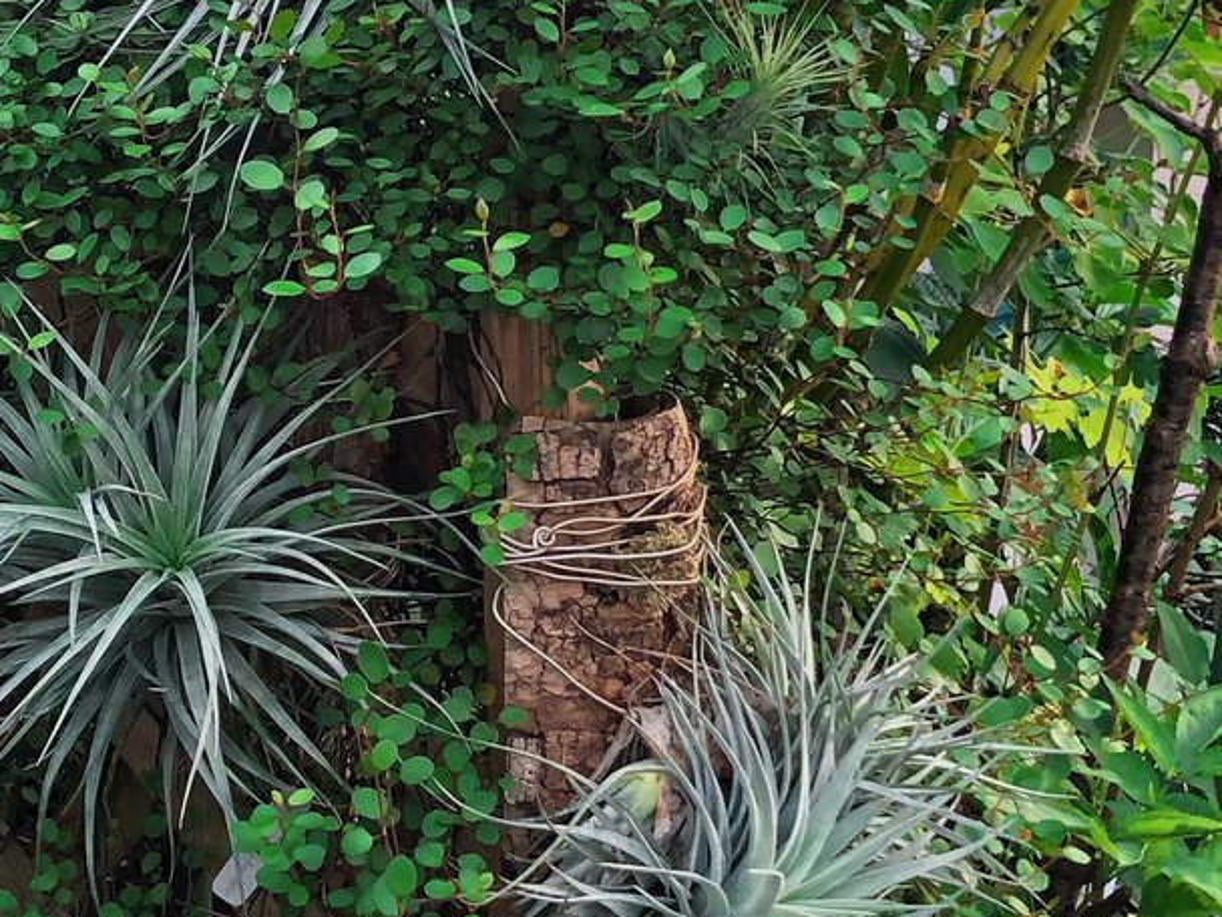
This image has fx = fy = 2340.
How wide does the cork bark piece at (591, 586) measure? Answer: Just about 9.2 cm.
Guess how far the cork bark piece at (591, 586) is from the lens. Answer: About 111.6 cm.
